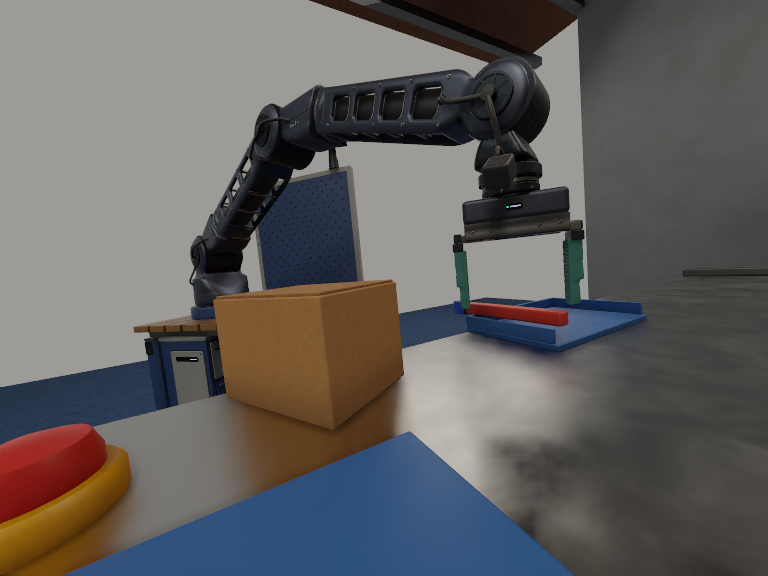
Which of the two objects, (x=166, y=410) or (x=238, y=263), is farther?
(x=238, y=263)

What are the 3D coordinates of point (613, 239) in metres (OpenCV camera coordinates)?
(3.179, -0.672, 3.880)

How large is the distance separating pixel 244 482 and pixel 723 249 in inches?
186.46

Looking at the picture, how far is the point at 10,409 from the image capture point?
8.237ft

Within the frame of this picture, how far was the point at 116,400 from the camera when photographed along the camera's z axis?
2.487 meters

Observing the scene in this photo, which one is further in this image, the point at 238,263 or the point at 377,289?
the point at 238,263

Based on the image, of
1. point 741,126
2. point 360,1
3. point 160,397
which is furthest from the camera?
point 360,1

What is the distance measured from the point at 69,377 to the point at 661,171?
295.29 inches

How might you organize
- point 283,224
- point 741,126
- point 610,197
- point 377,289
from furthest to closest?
point 610,197 → point 741,126 → point 283,224 → point 377,289

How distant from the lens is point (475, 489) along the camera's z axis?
120 mm

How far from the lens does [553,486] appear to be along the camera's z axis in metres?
0.125

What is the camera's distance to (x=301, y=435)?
184mm

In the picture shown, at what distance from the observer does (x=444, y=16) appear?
4.145 meters

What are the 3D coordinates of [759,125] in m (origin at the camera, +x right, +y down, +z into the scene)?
(3.653, -1.581, 2.725)

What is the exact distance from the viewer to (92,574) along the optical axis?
0.099 metres

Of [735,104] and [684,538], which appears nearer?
[684,538]

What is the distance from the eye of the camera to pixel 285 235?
4.552 feet

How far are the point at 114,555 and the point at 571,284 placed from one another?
396 millimetres

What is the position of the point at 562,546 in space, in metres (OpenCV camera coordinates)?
(0.063, 0.092, 0.100)

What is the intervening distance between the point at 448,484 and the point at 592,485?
0.208 feet

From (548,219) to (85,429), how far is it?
40.4cm

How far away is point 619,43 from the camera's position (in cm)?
357.8

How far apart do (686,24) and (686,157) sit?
1410mm
